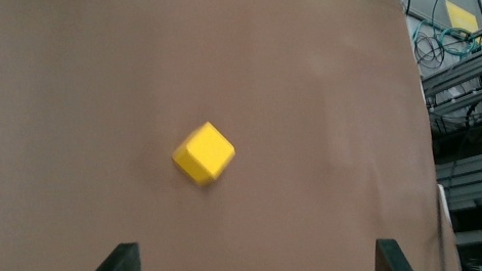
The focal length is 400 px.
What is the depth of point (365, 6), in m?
0.950
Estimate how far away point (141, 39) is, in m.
0.554
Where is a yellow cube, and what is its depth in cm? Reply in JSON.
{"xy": [205, 154], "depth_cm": 50.1}
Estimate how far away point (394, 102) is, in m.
0.874
